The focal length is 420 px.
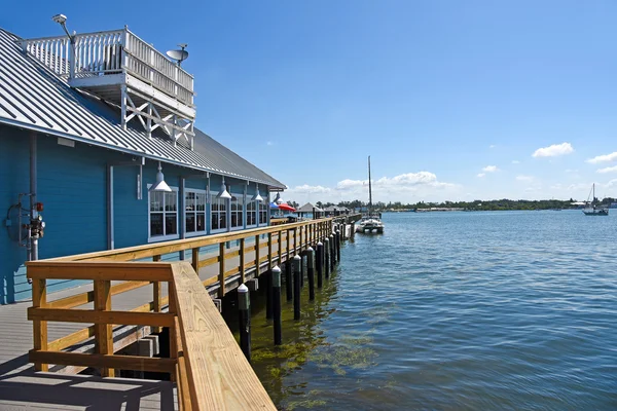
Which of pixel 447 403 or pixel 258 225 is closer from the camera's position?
pixel 447 403

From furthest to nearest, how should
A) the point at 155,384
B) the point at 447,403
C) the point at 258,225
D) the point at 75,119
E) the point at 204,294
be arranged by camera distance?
the point at 258,225 > the point at 75,119 > the point at 447,403 > the point at 155,384 > the point at 204,294

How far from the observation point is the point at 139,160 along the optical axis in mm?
10031

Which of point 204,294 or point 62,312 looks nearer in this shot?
point 204,294

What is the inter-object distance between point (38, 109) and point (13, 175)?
4.10ft

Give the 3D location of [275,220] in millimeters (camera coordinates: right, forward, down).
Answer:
(-2123, 26984, 947)

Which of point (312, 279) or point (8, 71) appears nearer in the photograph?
point (8, 71)

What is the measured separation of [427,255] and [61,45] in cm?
2374

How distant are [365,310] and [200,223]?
20.5 feet

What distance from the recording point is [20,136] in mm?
7488

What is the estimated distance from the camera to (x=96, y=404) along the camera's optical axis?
3.65 m

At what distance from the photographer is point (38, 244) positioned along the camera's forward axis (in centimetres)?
787

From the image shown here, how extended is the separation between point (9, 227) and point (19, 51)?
18.8 ft

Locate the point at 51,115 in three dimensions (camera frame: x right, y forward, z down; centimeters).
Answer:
(-468, 775, -164)

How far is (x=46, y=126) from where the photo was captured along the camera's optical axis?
7.06 meters

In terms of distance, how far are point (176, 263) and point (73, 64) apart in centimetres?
949

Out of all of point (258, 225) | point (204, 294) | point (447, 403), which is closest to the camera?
point (204, 294)

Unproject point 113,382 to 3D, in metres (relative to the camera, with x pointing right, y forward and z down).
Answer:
(-1.90, 4.13, 1.73)

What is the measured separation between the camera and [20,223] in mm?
7355

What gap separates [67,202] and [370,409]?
22.8 ft

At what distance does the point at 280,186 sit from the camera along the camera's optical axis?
913 inches

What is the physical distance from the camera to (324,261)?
20484 millimetres

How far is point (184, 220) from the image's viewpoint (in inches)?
518
